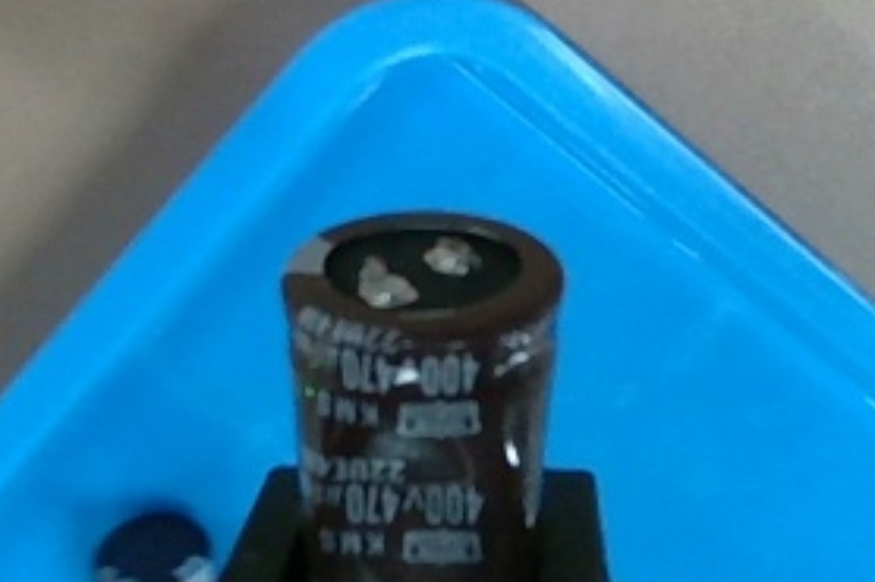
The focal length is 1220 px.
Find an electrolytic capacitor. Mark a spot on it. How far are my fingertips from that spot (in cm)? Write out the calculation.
Where the fingertips would meet: at (427, 581), depth: about 16.4 cm
Electrolytic capacitor: at (420, 442), depth: about 12.0 cm
Ahead = object depth - fingertip depth = 12.0 - 16.4 = -4.4 cm
Right of the fingertips: about 0.2 cm
Down from the fingertips: about -3.0 cm
Distance = sqrt(ahead^2 + right^2 + down^2) = sqrt((-4.4)^2 + 0.2^2 + (-3.0)^2) = 5.3 cm
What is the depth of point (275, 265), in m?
0.30
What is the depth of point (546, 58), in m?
0.25
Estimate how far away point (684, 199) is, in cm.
27.3
